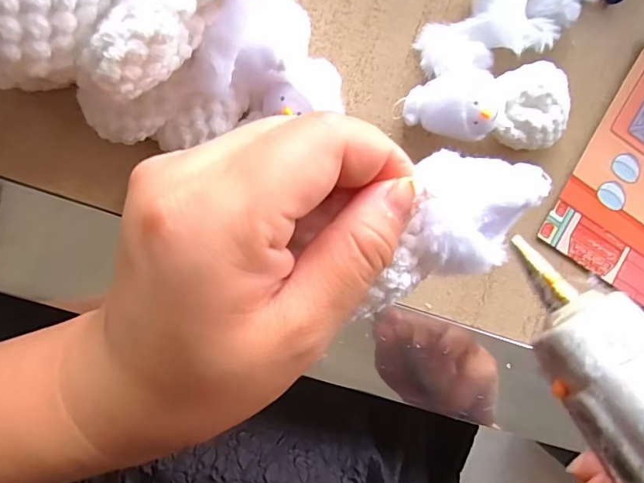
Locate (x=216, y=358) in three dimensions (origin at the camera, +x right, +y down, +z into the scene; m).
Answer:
(-0.025, 0.027, 0.105)

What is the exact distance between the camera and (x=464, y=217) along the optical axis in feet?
0.454

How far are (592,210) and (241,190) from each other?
22.6cm

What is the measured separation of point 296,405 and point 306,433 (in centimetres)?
1.8

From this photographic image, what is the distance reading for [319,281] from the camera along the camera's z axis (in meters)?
0.116

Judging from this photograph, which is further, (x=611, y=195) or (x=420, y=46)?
(x=611, y=195)

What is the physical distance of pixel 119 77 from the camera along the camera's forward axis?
0.419ft

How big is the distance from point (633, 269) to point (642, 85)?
0.335ft

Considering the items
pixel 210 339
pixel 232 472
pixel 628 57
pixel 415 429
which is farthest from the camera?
pixel 415 429

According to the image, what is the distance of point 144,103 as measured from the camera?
0.568 ft

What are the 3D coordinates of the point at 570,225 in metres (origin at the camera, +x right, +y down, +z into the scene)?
(0.136, -0.009, 0.249)

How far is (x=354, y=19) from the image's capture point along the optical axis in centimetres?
22.4

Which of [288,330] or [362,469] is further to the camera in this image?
[362,469]

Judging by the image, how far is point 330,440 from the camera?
0.260 metres

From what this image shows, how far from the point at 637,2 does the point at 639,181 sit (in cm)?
9.7

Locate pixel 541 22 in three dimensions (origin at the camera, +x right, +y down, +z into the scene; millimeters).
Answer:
(109, -109, 225)

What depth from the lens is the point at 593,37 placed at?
248 millimetres

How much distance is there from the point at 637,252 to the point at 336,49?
0.201 meters

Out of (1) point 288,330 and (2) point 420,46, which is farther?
(2) point 420,46

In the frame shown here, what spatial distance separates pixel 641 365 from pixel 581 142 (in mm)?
179

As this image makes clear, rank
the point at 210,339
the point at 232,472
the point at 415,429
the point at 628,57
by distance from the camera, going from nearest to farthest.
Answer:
1. the point at 210,339
2. the point at 232,472
3. the point at 628,57
4. the point at 415,429

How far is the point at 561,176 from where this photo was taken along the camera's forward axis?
9.69 inches

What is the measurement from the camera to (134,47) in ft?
0.405
